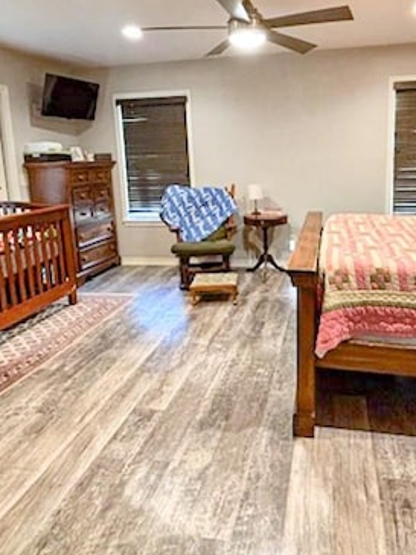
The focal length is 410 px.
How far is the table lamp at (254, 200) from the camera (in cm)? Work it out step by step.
Edge pixels: (254, 183), (254, 212)
Actual span ≈ 32.1 cm
Span in the image = 212 - 183 = 29 px
Distance from the camera = focal length * actual span / span in the image = 410 * 32.1 / 29 = 453.8 cm
